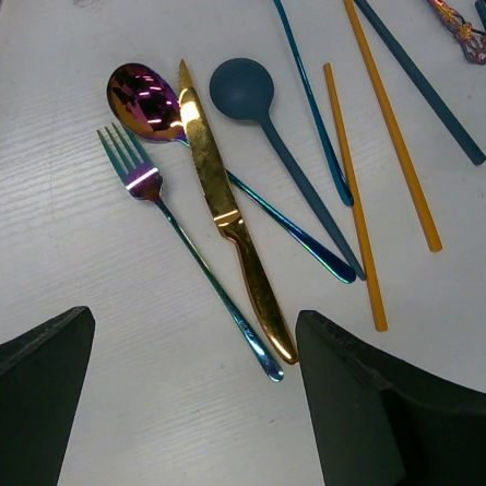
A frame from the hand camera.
Query: The thin blue chopstick at [446, 115] is not as close as the iridescent spoon at [142, 101] to which side edge of the photo, left or right?
A) right
B) left
Result: B
Query: An arm moving in from the image's left side grabs the first object it reaches horizontally. Which is it, the gold knife at [208, 161] or the thin blue chopstick at [446, 115]?
A) the gold knife
B) the thin blue chopstick
Result: A
Query: Someone faces the lens and wants the orange chopstick at [360, 226]. Starting from the gold knife at [208, 161], which way should they reach, their right or left?
A) right
B) left
Result: B
Query: Sliding the iridescent spoon at [142, 101] straight sideways in the image until it meets the orange chopstick at [360, 226], which direction would it travel: left or right?
A) left
B) right
Result: B
Query: If you rotated this photo by 180 degrees, would the orange chopstick at [360, 226] be the higher of the two, compared with the iridescent spoon at [142, 101]?
A) yes
B) no
Result: A
Query: If your eyes travel up the frame, which of the orange chopstick at [360, 226] or the thin blue chopstick at [446, 115] is the final one they meet?
A) the orange chopstick
B) the thin blue chopstick
Result: B
